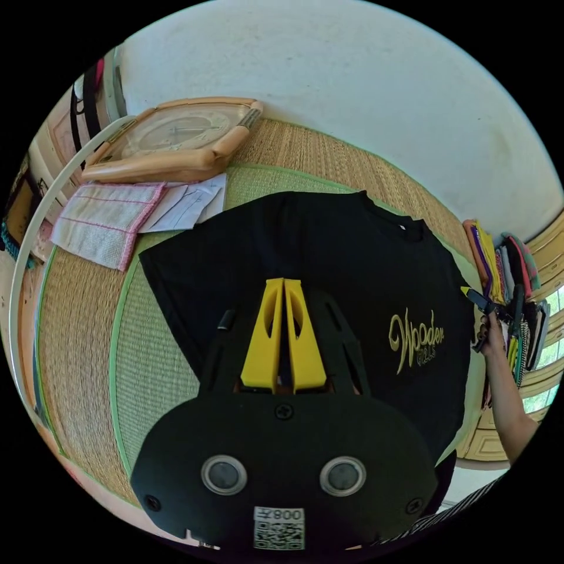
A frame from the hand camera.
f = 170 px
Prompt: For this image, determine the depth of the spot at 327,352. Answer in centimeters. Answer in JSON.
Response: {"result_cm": 7.3}

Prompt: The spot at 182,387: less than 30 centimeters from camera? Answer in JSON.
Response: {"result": true}

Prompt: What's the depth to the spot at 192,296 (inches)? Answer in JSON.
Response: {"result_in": 7.8}

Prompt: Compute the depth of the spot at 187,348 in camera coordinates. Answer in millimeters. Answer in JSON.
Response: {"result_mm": 180}

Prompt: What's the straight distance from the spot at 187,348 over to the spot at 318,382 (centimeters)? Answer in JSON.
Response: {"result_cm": 18.5}

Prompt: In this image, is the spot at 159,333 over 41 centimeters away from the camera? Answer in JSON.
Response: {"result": false}

